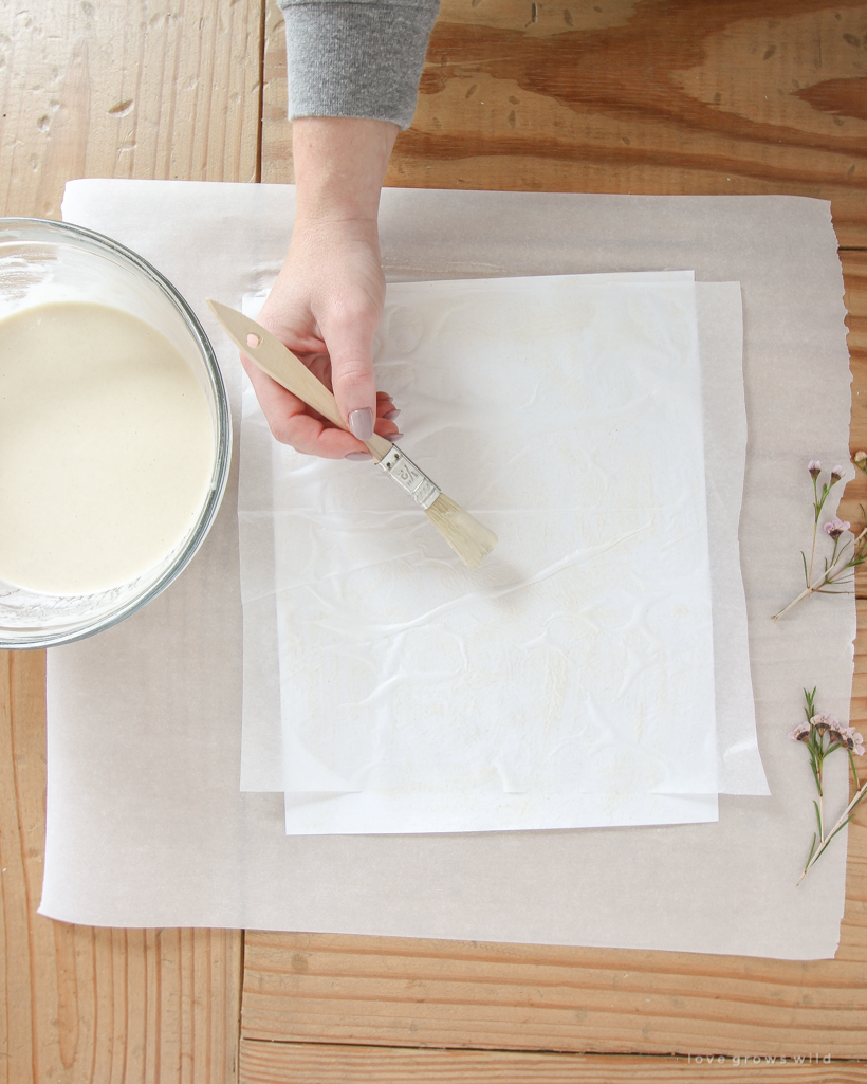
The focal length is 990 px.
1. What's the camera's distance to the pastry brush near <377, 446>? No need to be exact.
19 inches
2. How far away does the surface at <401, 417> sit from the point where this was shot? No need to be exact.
20 inches
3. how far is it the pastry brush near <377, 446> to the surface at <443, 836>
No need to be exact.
8 inches
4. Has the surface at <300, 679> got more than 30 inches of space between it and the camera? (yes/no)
no
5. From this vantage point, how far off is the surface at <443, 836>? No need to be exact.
19 inches
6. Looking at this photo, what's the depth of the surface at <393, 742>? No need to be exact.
19 inches
